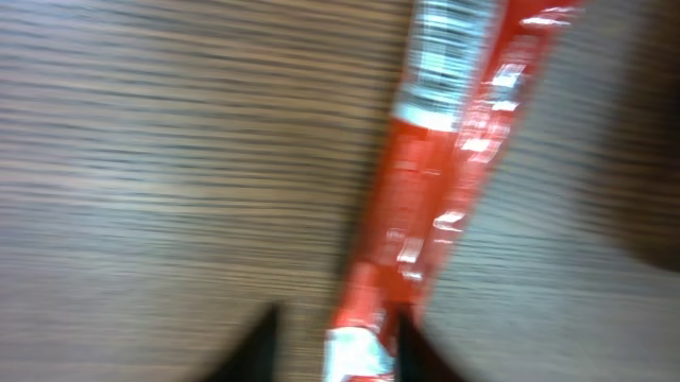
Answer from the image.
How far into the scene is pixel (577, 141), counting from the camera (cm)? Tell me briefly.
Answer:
Roughly 10.0 cm.
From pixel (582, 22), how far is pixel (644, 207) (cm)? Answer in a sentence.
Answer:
I'd say 7.2 cm.
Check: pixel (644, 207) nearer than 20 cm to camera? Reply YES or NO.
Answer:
YES
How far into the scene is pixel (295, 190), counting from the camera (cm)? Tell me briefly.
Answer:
10.3 cm, roughly.
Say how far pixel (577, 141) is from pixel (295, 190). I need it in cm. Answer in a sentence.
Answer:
It comes to 8.4 cm.
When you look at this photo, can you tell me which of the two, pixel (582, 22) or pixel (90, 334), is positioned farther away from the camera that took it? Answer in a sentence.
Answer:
Pixel (90, 334) sits farther back.
